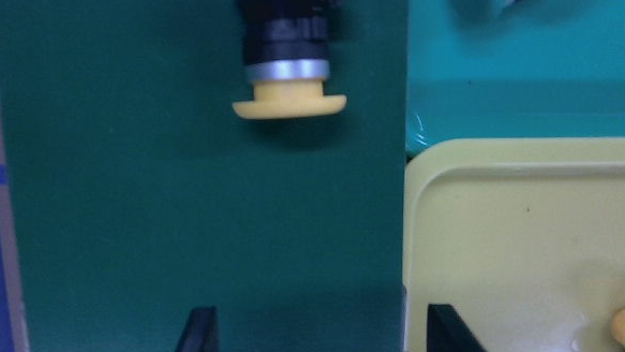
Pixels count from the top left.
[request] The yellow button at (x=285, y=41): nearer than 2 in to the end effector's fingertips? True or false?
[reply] false
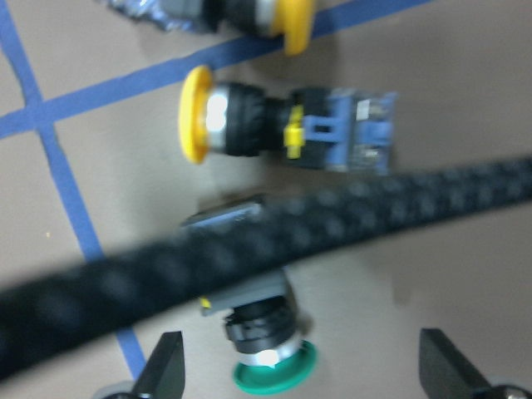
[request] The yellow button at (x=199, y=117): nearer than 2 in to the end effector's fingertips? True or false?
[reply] false
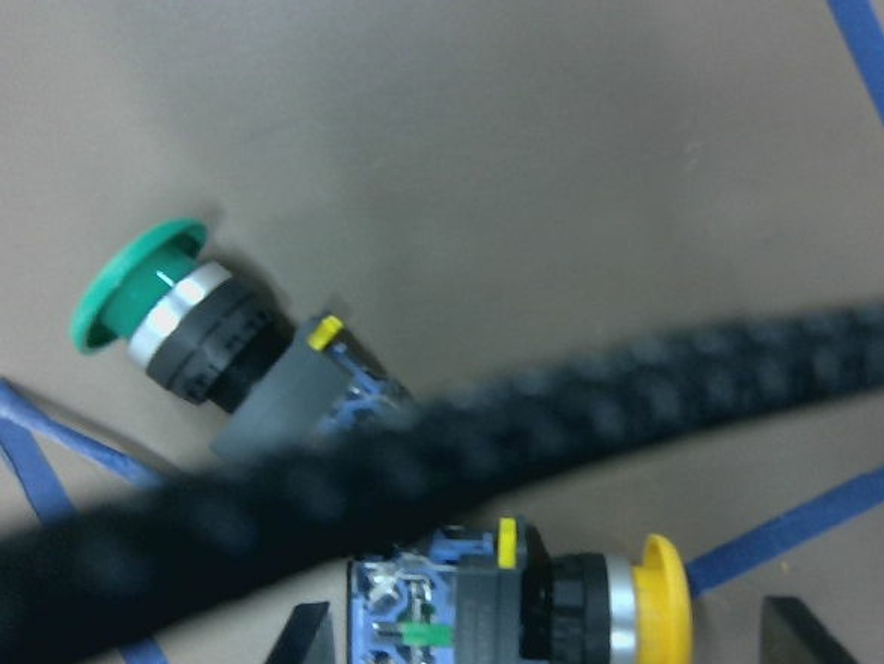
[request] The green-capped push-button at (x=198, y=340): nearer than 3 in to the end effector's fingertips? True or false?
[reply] false
